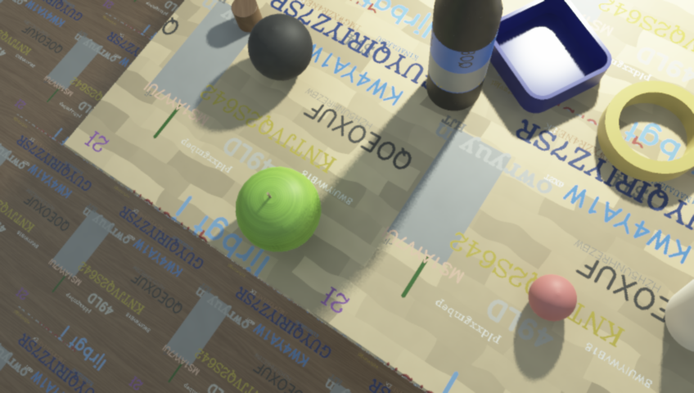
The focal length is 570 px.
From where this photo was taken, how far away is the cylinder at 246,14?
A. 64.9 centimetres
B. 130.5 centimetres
A
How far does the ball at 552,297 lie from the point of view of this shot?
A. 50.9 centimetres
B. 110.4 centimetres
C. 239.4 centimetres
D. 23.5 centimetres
A
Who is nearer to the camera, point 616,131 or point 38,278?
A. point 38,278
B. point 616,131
B
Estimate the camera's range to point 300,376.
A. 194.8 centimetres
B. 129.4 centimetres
B
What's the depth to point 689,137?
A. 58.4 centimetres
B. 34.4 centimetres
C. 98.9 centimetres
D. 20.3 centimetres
A
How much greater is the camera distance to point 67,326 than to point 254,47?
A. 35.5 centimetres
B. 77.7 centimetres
B
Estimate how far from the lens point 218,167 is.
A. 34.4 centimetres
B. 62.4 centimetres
B
